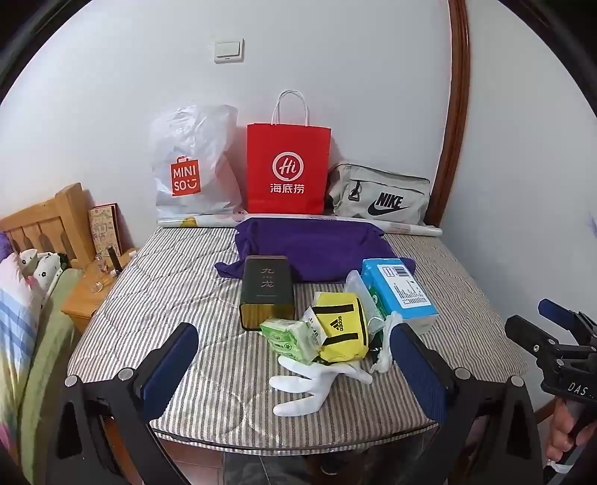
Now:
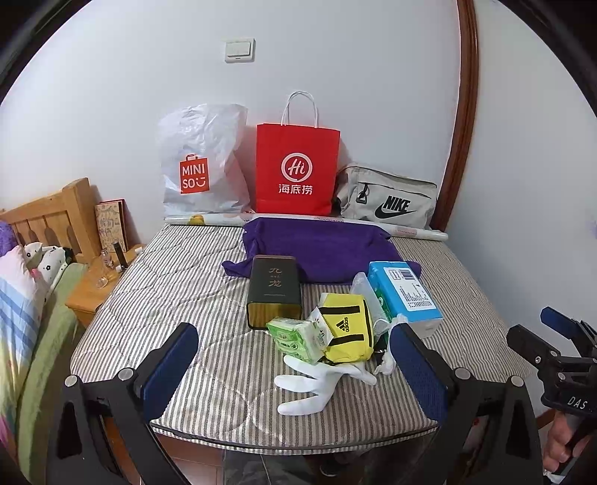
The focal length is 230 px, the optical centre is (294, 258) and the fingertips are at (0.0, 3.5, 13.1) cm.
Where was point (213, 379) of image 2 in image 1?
[209, 382]
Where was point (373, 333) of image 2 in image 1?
[368, 332]
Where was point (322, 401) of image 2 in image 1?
[318, 401]
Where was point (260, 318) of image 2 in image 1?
[253, 319]
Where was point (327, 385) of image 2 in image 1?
[322, 385]
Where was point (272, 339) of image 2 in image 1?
[266, 340]
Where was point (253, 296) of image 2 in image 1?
[245, 297]
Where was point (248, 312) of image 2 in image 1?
[241, 314]
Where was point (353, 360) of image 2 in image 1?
[348, 360]
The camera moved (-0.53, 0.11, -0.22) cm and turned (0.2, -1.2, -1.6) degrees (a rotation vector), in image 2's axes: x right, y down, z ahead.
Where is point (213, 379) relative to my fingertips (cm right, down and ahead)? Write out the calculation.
Match in image 1: (209, 382)
Lens distortion: too large to triangulate
Depth by eye ≈ 26.7 cm
Right of the camera ≈ -11.0 cm
Down from the camera ≈ 16.5 cm
From the fingertips = (right, down, depth) − fingertips = (-11.0, 16.5, 26.7) − (0.0, 3.5, 13.1) = (-11.0, 13.0, 13.6) cm
If I closed now, would that point be between the fingertips? no
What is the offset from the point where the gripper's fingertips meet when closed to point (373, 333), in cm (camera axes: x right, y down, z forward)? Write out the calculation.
Match in image 1: (368, 332)
Lens distortion: small
With the camera's turn undone = (368, 332) rotated by (-0.2, 1.2, 1.6) degrees = (371, 336)
Disparity in y = 336 − 333 = 3 px, too small to triangulate
Depth by eye ≈ 30.0 cm
Right of the camera ≈ 11.2 cm
Down from the camera ≈ 10.7 cm
From the fingertips = (right, down, depth) − fingertips = (11.2, 10.7, 30.0) − (0.0, 3.5, 13.1) = (11.2, 7.2, 16.9) cm
If I closed now, would that point be between the fingertips? no
